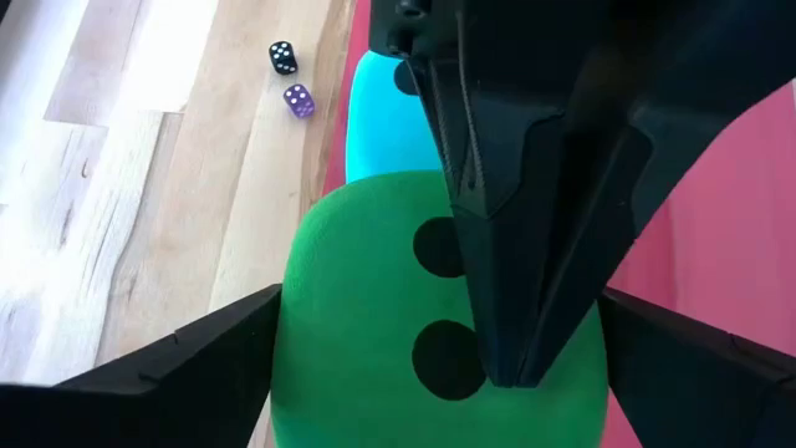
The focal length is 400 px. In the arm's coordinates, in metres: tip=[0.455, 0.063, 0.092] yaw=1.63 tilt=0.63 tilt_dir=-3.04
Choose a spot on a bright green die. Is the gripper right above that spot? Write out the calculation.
Bright green die: at (435, 325)
Going straight down, the gripper lands at: (438, 297)
Error right in the picture ≈ -0.002 m
Error up in the picture ≈ -0.008 m
Picture right, in the arm's axes = (cos(yaw), sin(yaw)) = (cos(1.63), sin(1.63)) = (-0.059, 0.998)
Picture up, in the arm's axes = (-sin(yaw), cos(yaw)) = (-0.998, -0.059)
Move = error right · picture right + error up · picture up = -0.002 · (-0.059, 0.998) + (-0.008) · (-0.998, -0.059) = (0.008, -0.002) m
Target = tip + move = (0.455, 0.063) + (0.008, -0.002) = (0.463, 0.061) m
Distance to move = √(0.008² + (-0.002)²) = 0.008 m
Lined up (within 0.02 m)? 0.008 < 0.02, so yes
